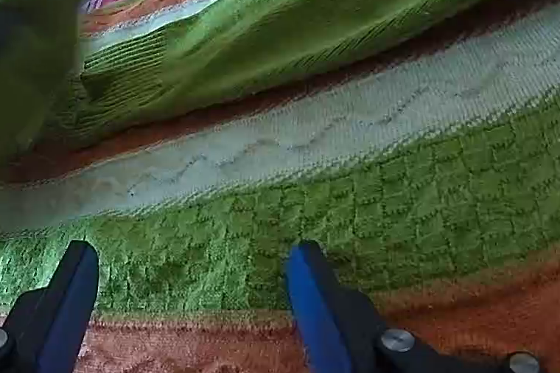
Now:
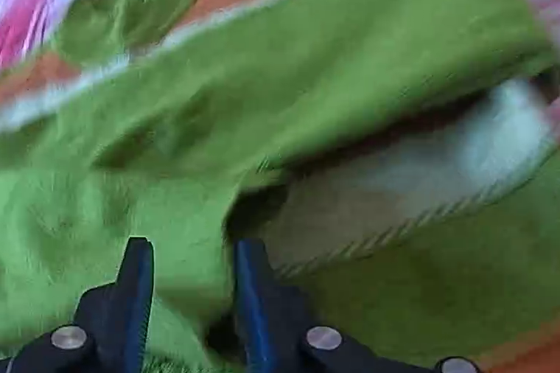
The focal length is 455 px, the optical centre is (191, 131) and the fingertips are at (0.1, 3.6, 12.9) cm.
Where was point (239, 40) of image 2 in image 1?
out of view
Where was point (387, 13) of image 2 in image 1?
out of view
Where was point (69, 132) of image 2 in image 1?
[220, 25]
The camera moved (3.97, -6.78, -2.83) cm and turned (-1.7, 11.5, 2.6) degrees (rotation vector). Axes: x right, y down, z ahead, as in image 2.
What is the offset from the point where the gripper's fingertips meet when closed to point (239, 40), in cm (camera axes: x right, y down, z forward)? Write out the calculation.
Match in image 1: out of view, so can't triangulate
Depth: about 23.8 cm
Right of the camera: about 2.6 cm
Down from the camera: about -4.9 cm
From the fingertips = (right, down, depth) - fingertips = (2.6, -4.9, 23.8) - (0.1, 3.6, 12.9) = (2.5, -8.5, 10.9) cm
Would closing now pinch that exact spot? no
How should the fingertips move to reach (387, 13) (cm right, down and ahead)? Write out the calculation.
Match in image 1: out of view, so can't triangulate
Depth: about 18.9 cm
Right of the camera: about 9.0 cm
Down from the camera: about -5.4 cm
From the fingertips = (right, down, depth) - fingertips = (9.0, -5.4, 18.9) - (0.1, 3.6, 12.9) = (8.9, -9.0, 6.0) cm
Would closing now pinch that exact spot? no
